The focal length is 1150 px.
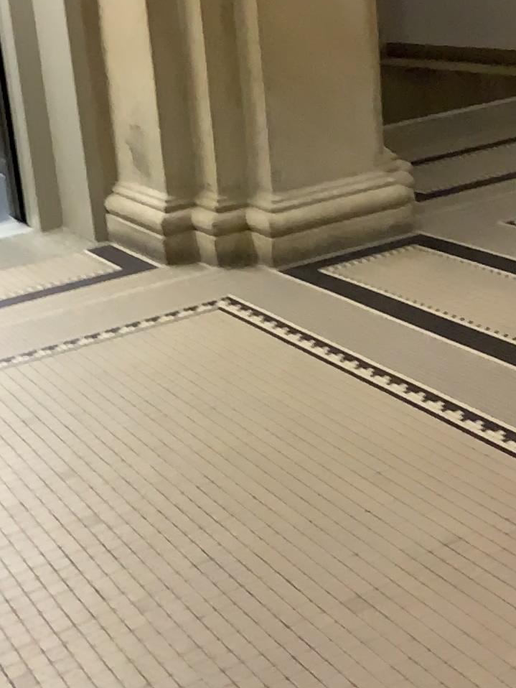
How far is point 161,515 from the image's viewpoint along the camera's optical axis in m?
2.83

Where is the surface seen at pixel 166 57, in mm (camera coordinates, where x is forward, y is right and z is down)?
(4631, -373, -1179)

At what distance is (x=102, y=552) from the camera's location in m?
2.68

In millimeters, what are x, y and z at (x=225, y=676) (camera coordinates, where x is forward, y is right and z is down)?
(2234, -64, 621)

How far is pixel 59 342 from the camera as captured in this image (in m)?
3.97

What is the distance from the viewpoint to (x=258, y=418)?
3.29 m

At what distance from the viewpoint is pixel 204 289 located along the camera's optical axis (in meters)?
4.34

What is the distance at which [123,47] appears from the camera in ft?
15.5

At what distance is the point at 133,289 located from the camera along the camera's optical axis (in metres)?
4.40

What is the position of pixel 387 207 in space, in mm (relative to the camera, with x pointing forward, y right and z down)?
(4907, 549, -578)

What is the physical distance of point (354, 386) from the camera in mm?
3455

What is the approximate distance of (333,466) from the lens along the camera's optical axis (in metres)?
3.00
